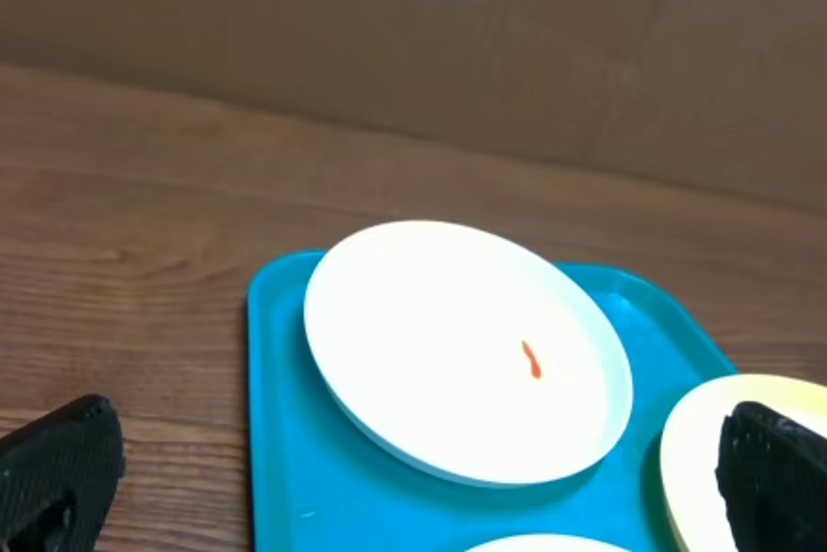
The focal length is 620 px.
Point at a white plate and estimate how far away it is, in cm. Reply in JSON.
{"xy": [432, 300], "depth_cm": 38.0}
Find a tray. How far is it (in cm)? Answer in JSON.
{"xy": [344, 497], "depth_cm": 26.8}
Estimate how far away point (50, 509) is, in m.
0.079
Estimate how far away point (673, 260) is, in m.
0.543
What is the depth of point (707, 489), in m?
0.306
